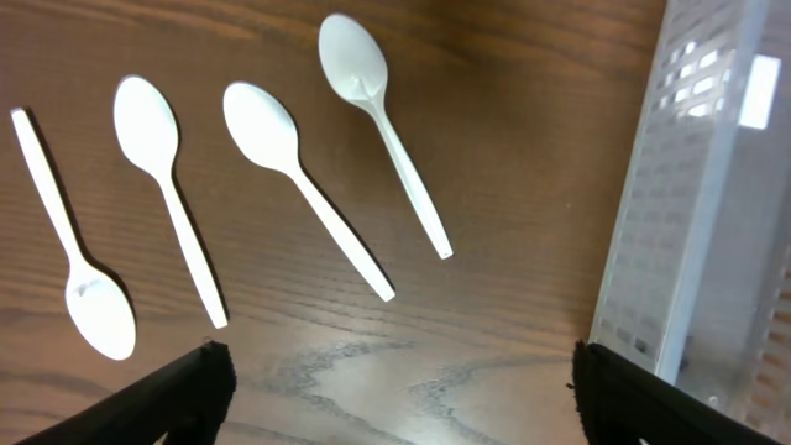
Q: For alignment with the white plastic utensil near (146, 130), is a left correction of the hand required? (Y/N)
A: Y
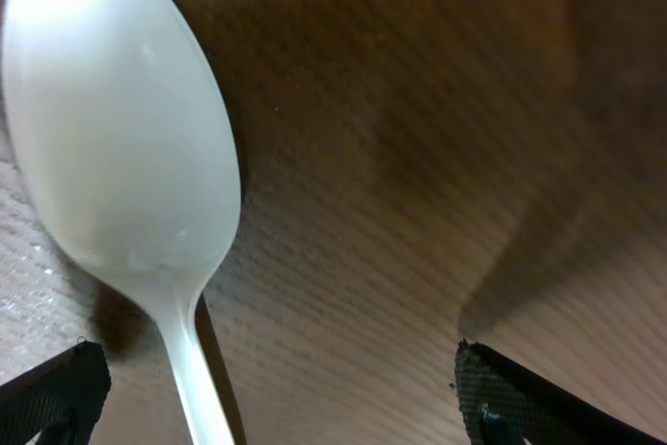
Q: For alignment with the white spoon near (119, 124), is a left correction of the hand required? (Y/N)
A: Y
